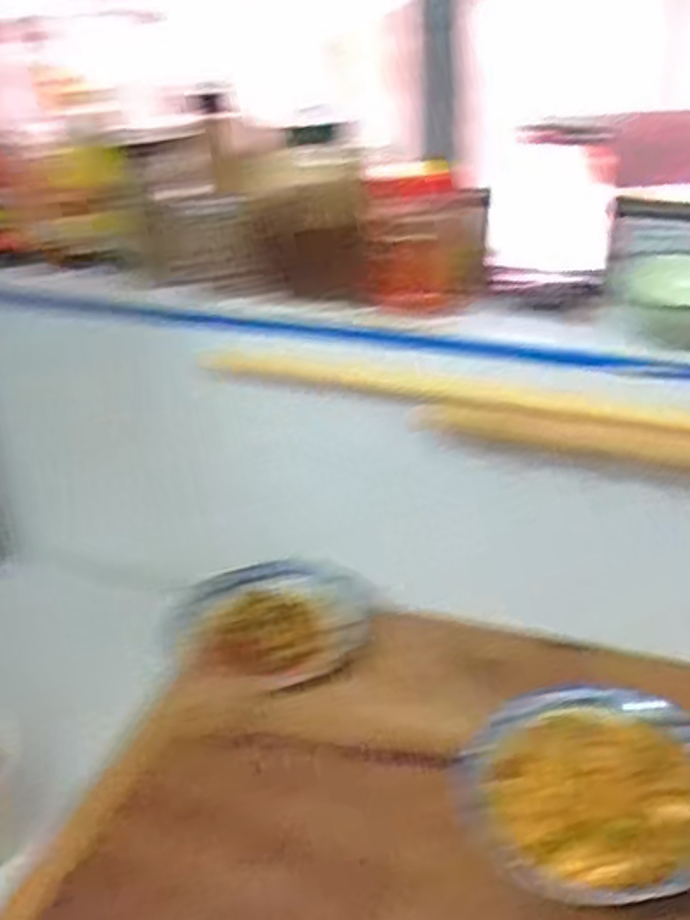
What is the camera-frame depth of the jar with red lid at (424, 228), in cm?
97.4
